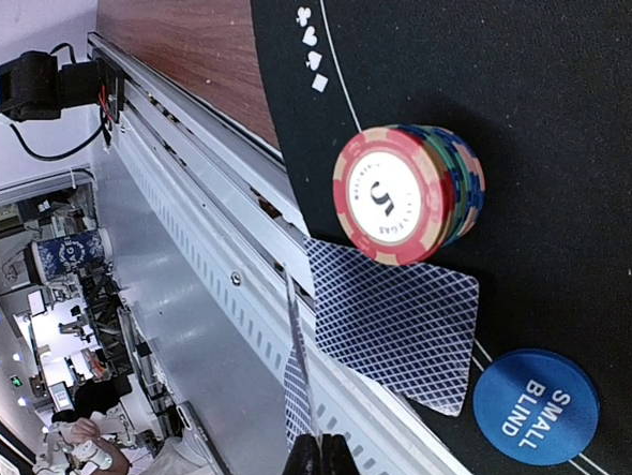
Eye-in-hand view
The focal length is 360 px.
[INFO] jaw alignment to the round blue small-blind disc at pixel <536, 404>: right by 7.2 centimetres / up by 0.1 centimetres
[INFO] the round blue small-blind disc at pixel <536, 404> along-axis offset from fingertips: 0.9 centimetres
